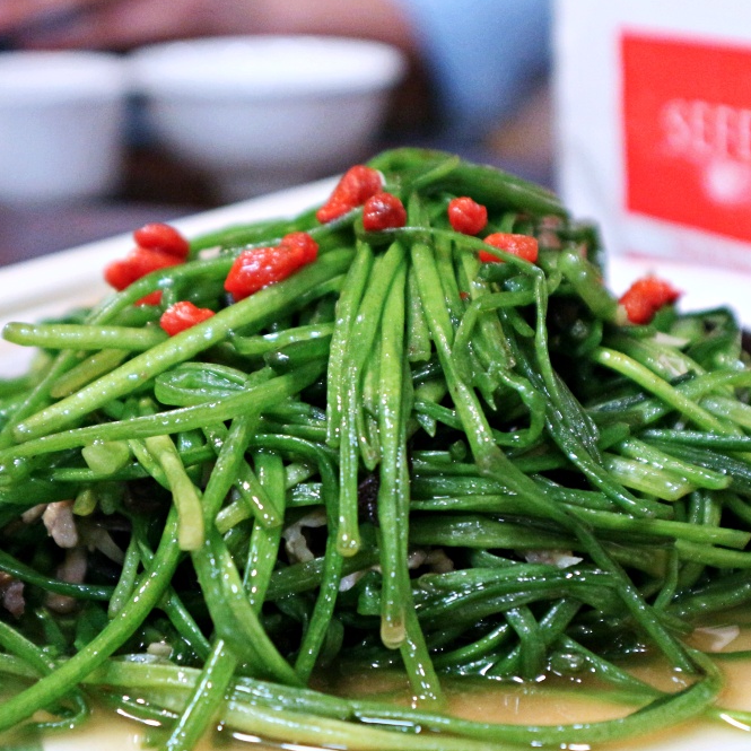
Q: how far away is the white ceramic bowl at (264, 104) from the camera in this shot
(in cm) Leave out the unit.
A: 68.2
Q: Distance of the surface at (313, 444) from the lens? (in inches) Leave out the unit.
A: 14.4
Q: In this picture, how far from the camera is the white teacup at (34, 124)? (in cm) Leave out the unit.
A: 65.6
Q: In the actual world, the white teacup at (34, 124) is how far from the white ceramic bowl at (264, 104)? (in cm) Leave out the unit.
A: 8.6
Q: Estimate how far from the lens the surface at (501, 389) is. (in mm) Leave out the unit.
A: 366
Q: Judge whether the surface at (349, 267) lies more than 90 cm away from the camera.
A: nope
